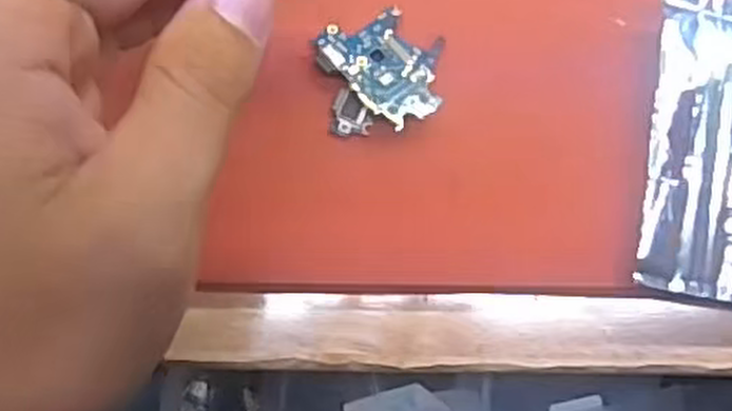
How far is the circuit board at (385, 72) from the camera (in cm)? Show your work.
Opposite edges: (311, 45), (443, 45)
Physical size: about 3.8 cm
Apparent size = 443 - 311 = 132 px
Focal length: about 850 px
Distance from the camera = focal length * physical size / apparent size = 850 * 3.8 / 132 = 24.5 cm
